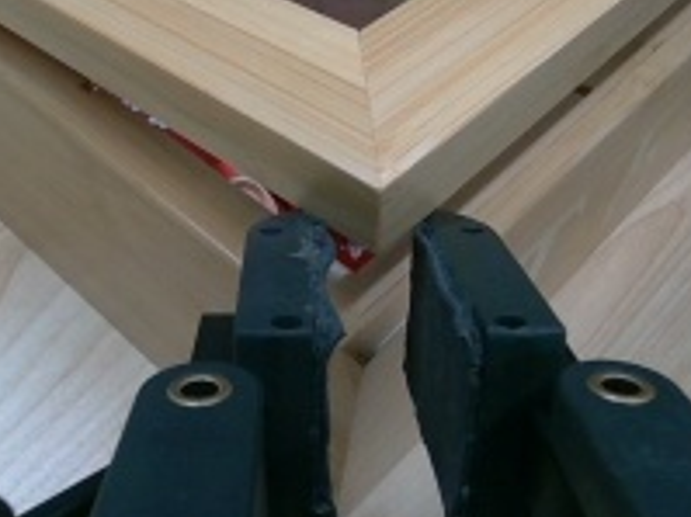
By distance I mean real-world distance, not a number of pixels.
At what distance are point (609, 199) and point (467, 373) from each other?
12.8cm

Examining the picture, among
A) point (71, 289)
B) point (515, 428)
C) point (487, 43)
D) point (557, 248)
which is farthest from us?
point (71, 289)

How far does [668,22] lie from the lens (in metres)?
0.16

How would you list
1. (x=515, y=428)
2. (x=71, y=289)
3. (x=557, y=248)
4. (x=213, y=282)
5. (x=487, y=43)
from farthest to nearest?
(x=71, y=289) > (x=557, y=248) > (x=213, y=282) > (x=487, y=43) > (x=515, y=428)

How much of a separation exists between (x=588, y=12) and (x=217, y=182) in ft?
0.20

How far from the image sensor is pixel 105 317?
7.81 inches

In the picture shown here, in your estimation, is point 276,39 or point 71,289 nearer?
point 276,39

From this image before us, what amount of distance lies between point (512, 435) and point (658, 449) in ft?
0.06

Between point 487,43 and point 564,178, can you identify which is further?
point 564,178

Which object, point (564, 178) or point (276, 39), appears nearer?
point (276, 39)

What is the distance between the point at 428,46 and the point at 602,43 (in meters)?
0.03

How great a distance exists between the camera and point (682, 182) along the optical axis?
0.814ft

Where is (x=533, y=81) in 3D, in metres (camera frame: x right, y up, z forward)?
(0.025, 0.024, 0.104)

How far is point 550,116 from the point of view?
0.450 ft

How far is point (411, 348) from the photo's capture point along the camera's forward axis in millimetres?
102

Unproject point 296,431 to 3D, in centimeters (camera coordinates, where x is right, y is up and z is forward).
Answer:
(-0.5, -1.8, 7.8)

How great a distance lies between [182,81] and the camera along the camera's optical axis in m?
0.10

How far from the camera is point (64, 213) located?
0.564ft

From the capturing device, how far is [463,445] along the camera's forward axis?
8.1 cm

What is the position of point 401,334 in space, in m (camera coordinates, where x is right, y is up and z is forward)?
(0.008, -0.011, 0.108)

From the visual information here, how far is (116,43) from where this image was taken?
0.11m

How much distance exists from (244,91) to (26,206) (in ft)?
0.38

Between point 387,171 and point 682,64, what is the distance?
10.3cm
